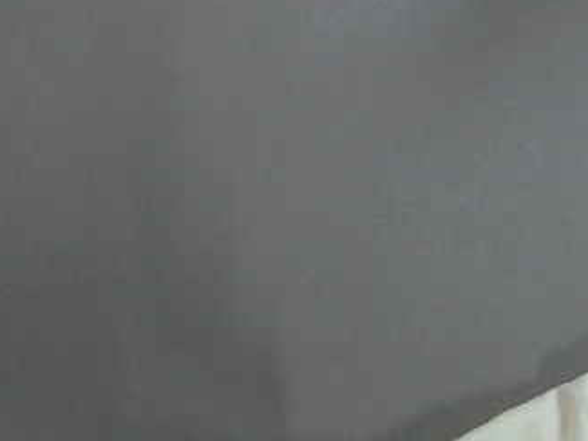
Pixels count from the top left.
When the surface at (118, 212) and the surface at (505, 145) are compared by camera distance, the farther is the surface at (505, 145).
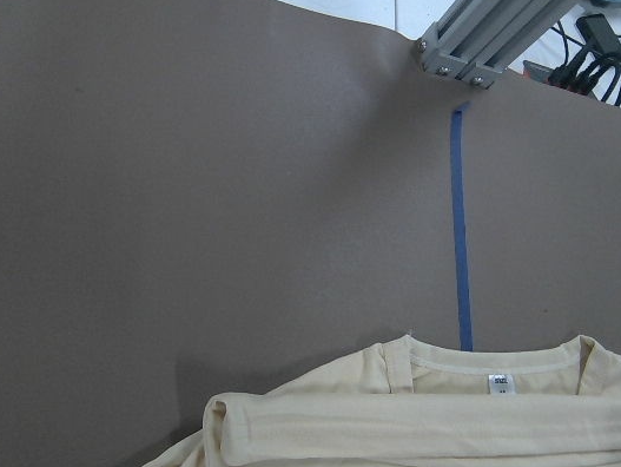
When the surface at (343, 107) and the surface at (249, 339) are compared by camera distance, the farther is the surface at (343, 107).
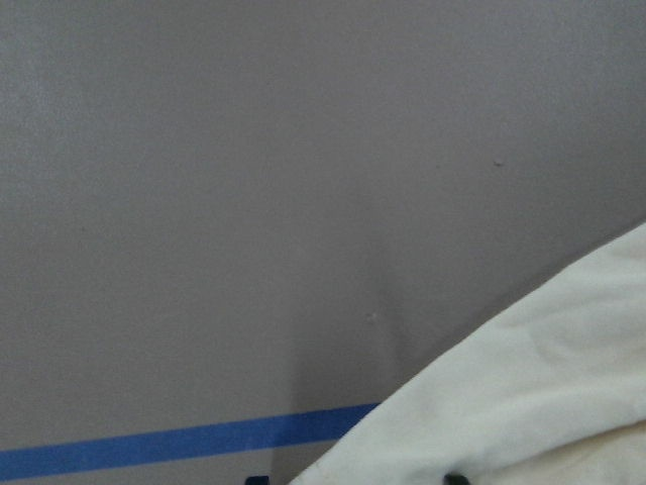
When the surface at (360, 431) and the surface at (450, 82) are compared by camera distance, the farther is the surface at (450, 82).
